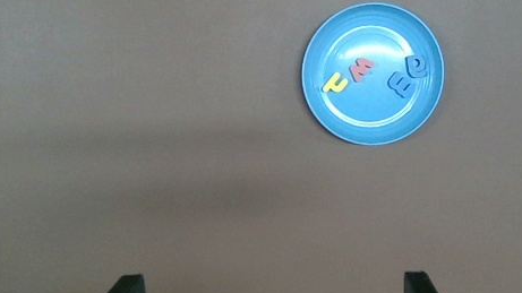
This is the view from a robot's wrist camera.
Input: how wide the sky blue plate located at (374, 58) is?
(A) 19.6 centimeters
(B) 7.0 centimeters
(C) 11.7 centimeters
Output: A
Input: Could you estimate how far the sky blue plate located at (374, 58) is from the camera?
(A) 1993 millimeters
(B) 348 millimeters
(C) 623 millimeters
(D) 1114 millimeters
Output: C
